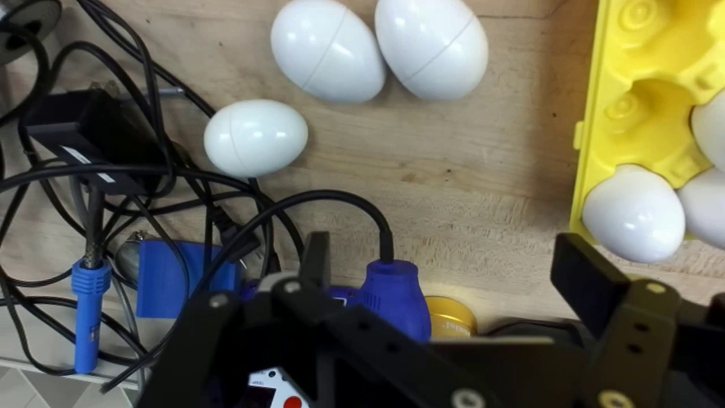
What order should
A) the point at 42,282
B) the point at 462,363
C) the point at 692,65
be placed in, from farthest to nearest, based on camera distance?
the point at 42,282 > the point at 692,65 > the point at 462,363

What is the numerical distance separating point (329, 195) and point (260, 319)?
15.2cm

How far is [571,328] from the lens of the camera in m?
0.33

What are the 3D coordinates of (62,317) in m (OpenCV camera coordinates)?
(-0.295, 0.110, 0.406)

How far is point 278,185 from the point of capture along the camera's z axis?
0.30m

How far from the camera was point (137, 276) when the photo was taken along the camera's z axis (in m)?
0.33

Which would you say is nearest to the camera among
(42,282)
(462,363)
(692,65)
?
(462,363)

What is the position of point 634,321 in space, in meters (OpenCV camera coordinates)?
(0.061, 0.026, 0.094)

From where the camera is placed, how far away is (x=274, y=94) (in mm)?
255

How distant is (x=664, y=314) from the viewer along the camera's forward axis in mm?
102

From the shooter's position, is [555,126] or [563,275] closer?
[563,275]

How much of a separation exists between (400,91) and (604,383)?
0.20 meters

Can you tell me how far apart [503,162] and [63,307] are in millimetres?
422

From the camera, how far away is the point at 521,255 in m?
0.30

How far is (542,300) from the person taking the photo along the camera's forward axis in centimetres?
32.7

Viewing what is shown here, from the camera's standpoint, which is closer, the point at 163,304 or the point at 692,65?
the point at 692,65

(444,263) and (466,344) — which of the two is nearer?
(466,344)

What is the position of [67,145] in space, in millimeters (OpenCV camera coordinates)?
(-171, -35, 239)

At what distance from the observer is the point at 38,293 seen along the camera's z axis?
16.04 inches

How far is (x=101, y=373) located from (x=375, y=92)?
1.221 feet

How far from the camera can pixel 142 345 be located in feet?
1.19

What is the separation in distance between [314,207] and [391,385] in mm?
235

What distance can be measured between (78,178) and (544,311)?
0.38m
